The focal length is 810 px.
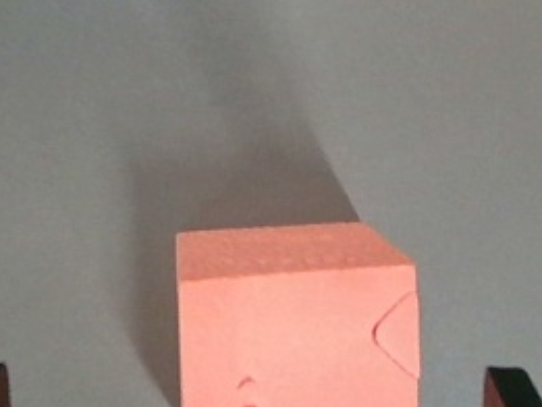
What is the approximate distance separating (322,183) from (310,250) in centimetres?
4.0

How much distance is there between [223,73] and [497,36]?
91 mm

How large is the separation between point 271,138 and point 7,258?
8.9 centimetres

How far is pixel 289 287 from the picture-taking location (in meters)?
0.203

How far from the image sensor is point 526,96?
0.263m

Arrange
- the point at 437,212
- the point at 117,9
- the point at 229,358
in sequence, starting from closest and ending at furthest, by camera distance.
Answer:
the point at 229,358
the point at 117,9
the point at 437,212

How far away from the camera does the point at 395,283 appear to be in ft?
0.676

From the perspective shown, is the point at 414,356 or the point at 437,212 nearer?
the point at 414,356

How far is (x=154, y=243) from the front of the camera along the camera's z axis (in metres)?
0.256

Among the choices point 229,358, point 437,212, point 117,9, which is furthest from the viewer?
point 437,212

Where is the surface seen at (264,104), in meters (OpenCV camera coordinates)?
(-0.002, -0.031, 0.254)

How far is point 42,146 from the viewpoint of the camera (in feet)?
0.812

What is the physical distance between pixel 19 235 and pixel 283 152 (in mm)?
85

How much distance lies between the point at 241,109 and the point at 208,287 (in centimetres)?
7.3

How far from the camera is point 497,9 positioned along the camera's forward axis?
0.846 ft

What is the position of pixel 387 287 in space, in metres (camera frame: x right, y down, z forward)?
(0.029, 0.021, 0.206)

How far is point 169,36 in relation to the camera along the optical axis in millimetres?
247

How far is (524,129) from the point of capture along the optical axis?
10.44 inches

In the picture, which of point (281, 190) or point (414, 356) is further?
point (281, 190)

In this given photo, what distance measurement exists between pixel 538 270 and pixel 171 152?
129 mm

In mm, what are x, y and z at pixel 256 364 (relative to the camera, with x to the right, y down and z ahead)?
(-3, 39, 205)

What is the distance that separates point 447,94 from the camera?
0.260 m

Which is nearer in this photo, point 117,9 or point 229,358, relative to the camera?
point 229,358
